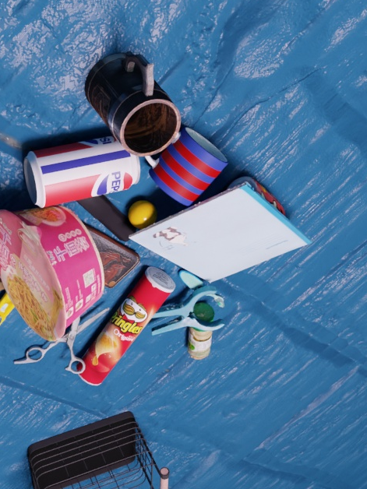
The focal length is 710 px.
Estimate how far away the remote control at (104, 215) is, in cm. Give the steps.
Opposite edges: (82, 199), (127, 240)
Physical size across the view ≈ 8.5 cm
Apparent size = √((127 − 82)² + (240 − 199)²) = 61 px
Depth = focal length × physical size ÷ apparent size = 710 × 8.5 ÷ 61 = 98.9 cm
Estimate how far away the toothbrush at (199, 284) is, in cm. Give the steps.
Opposite edges: (178, 273), (224, 304)
Physical size across the view ≈ 9.1 cm
Apparent size = √((224 − 178)² + (304 − 273)²) = 55 px
Depth = focal length × physical size ÷ apparent size = 710 × 9.1 ÷ 55 = 117.5 cm
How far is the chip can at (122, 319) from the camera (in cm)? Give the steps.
Opposite edges: (165, 272), (85, 382)
Physical size across the view ≈ 21.4 cm
Apparent size = √((165 − 85)² + (382 − 272)²) = 136 px
Depth = focal length × physical size ÷ apparent size = 710 × 21.4 ÷ 136 = 111.7 cm
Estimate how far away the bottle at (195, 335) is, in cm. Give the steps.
Opposite edges: (202, 301), (197, 359)
Physical size across the view ≈ 10.0 cm
Apparent size = √((202 − 197)² + (359 − 301)²) = 58 px
Depth = focal length × physical size ÷ apparent size = 710 × 10.0 ÷ 58 = 122.4 cm
